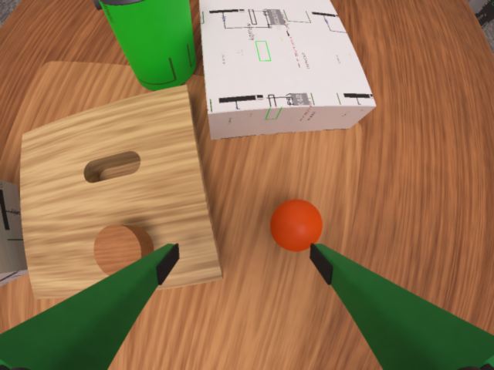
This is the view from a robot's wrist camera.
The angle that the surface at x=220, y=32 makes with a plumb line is 90 deg.
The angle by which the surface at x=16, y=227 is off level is 90 deg.
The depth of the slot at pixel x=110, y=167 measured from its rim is 3 cm.
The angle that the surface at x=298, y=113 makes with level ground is 90 deg.
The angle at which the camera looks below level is 78 deg.
